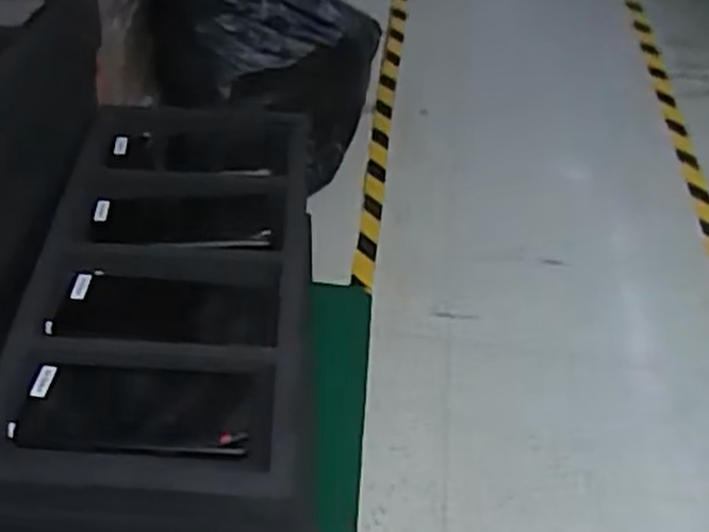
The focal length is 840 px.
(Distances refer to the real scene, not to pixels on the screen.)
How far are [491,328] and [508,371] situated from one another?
98 mm

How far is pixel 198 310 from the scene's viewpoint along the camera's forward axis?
0.653 meters

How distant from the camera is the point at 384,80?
8.007ft

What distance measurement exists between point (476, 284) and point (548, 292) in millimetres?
155

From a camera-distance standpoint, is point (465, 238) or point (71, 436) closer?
point (71, 436)

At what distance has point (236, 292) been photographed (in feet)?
2.206

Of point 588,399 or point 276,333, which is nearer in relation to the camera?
point 276,333

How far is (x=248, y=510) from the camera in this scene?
50.8cm

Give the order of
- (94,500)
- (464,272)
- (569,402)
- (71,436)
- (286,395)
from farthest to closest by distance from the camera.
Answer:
1. (464,272)
2. (569,402)
3. (286,395)
4. (71,436)
5. (94,500)

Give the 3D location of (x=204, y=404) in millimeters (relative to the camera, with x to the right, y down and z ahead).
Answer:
(-105, 98, 578)

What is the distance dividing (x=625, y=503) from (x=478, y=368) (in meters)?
0.352

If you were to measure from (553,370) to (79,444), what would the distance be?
122.1 cm

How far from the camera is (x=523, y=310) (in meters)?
1.736

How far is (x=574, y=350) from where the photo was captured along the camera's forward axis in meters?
1.681

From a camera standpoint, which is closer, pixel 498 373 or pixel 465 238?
pixel 498 373

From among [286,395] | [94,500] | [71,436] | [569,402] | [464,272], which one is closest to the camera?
[94,500]

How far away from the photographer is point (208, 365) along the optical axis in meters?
0.603

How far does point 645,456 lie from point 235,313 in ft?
3.585

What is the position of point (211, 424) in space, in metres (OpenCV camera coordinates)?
(-0.098, 0.109, 0.563)

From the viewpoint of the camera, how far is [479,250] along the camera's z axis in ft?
6.012

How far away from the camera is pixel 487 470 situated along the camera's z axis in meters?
1.445

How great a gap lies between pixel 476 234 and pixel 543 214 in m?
0.164

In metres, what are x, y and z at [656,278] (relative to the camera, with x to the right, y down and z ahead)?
(0.612, 0.035, 1.849)
